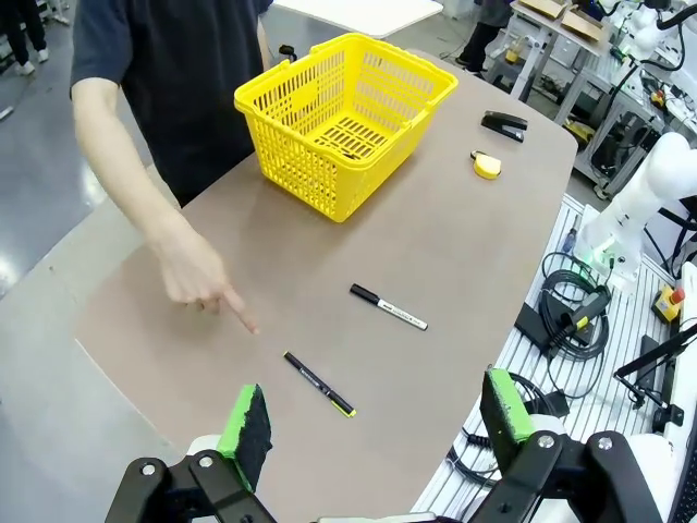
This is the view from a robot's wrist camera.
Between pixel x=110, y=363 and pixel x=142, y=215, how far is it?
[A] 96 millimeters [B] 150 millimeters [C] 234 millimeters
[C]
How much further away from here is pixel x=22, y=204 than pixel x=110, y=363?
[A] 1088 millimeters [B] 503 millimeters
[A]
Which object, pixel x=109, y=258 or pixel x=176, y=401, has more distance to the camera?
[A] pixel x=109, y=258 [B] pixel x=176, y=401
[A]
How far away does pixel x=589, y=377 sit from the point where this was shot?
[A] 1510 millimeters [B] 786 millimeters [C] 2899 millimeters
[B]
i need the depth for pixel x=355, y=175
[A] 391 millimeters [B] 549 millimeters
[B]
